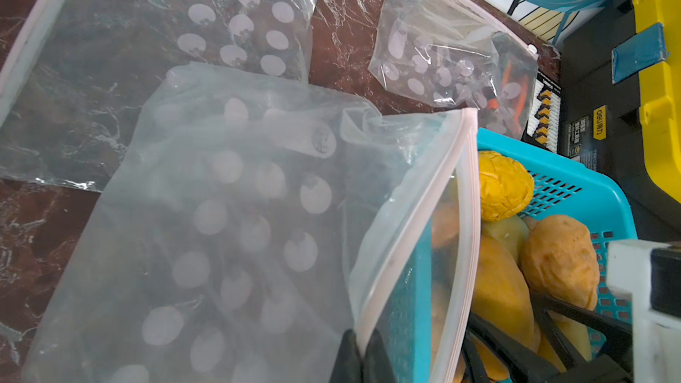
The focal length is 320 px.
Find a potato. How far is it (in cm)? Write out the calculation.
Pixel: (560, 267)
Edges: (554, 296), (576, 220)
Apparent size = √((576 − 554)² + (296 − 220)²) = 79 px
True size ≈ 6.8 cm
Distance from the camera = focal length × true size / apparent size = 320 × 6.8 / 79 = 27.5 cm
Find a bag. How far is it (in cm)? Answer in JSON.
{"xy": [140, 7], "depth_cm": 30.9}
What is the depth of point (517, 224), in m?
0.335
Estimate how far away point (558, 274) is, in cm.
27.7
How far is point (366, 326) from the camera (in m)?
0.088
